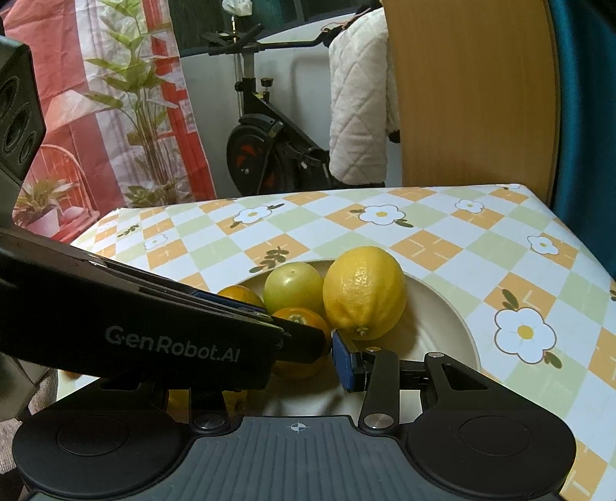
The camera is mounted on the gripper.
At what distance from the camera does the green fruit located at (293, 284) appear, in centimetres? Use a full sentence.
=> From the lens, the green fruit located at (293, 284) is about 19.1 centimetres away.
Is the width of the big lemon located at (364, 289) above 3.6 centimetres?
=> yes
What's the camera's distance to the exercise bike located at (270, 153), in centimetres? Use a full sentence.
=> The z-distance from the camera to the exercise bike located at (270, 153) is 116.9 centimetres.
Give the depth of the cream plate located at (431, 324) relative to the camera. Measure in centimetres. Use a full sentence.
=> From the lens, the cream plate located at (431, 324) is about 17.2 centimetres away.
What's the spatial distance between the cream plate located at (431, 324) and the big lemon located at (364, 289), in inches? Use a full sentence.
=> The real-world distance between the cream plate located at (431, 324) and the big lemon located at (364, 289) is approximately 2.2 inches.
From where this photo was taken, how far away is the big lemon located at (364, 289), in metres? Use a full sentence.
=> The distance from the camera to the big lemon located at (364, 289) is 0.159 metres.
